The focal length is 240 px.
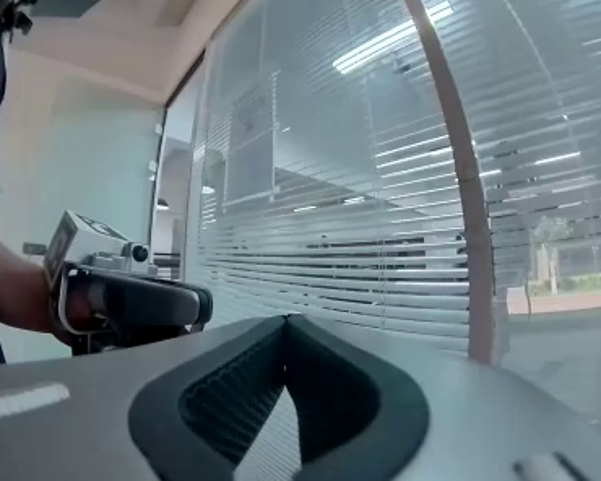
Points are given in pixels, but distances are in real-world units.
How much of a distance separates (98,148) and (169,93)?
0.728m

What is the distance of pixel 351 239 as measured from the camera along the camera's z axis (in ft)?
1.634

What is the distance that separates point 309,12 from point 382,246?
750mm

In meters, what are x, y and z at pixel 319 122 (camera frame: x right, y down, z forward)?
(0.048, -0.290, 0.562)

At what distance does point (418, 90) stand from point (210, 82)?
1.095 meters

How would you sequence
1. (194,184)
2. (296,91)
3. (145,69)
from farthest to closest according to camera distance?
(145,69), (194,184), (296,91)

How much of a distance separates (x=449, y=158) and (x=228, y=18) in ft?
4.632

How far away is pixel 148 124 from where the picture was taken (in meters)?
1.695

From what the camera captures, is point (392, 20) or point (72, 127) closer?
point (392, 20)

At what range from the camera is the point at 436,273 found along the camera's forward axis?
1.227 ft

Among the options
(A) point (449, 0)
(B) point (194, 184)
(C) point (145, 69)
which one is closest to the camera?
(A) point (449, 0)

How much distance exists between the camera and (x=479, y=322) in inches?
12.34

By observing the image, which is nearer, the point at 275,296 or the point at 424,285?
the point at 424,285

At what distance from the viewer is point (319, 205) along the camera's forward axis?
1.844ft

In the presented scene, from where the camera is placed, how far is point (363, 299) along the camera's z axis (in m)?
0.474

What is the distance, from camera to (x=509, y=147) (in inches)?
10.81

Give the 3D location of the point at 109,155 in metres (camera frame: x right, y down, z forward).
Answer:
(-1.466, -0.606, 1.508)

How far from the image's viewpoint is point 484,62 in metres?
0.279

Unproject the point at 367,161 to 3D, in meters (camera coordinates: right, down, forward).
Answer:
(0.138, -0.157, 0.472)

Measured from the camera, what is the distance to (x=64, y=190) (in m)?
1.300

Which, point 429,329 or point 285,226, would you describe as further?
point 285,226

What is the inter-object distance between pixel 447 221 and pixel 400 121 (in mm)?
208

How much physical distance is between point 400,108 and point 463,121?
133 mm
